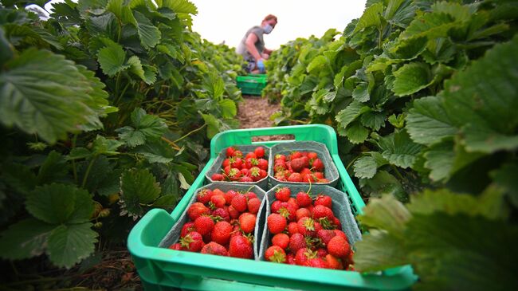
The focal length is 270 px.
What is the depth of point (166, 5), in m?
0.992
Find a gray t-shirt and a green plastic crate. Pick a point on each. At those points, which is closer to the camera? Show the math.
Gray t-shirt: pixel (257, 43), depth ≈ 361.7 cm
Green plastic crate: pixel (252, 84), depth ≈ 278.1 cm
Depths: 278.1 < 361.7
Closer to the camera: green plastic crate
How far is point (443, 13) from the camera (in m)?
0.658
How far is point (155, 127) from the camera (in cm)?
91.6
